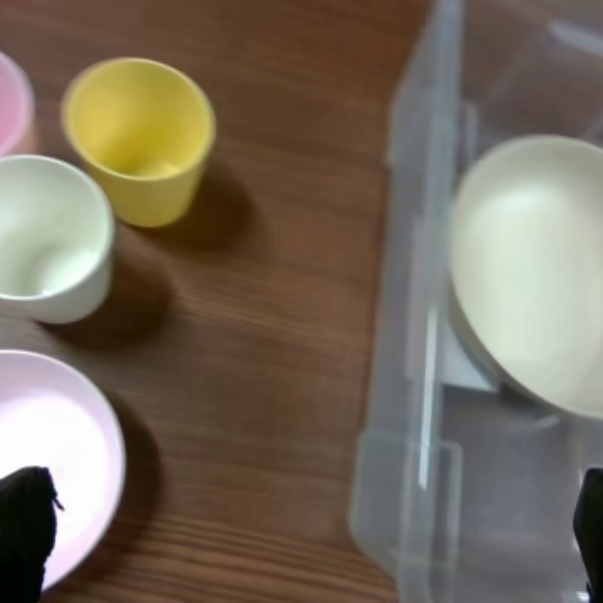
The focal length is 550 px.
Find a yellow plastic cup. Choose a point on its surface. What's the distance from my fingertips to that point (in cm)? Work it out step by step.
Where the fingertips would meet: pixel (313, 495), depth: about 9.5 cm
Yellow plastic cup: pixel (138, 111), depth: about 33.2 cm
Ahead = object depth - fingertip depth = 33.2 - 9.5 = 23.7 cm
Right of the fingertips: about -11.0 cm
Down from the fingertips: about -15.1 cm
Distance = sqrt(ahead^2 + right^2 + down^2) = sqrt(23.7^2 + (-11.0)^2 + (-15.1)^2) = 30.2 cm
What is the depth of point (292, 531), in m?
0.32
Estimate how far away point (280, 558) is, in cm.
31.8
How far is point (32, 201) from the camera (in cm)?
29.7
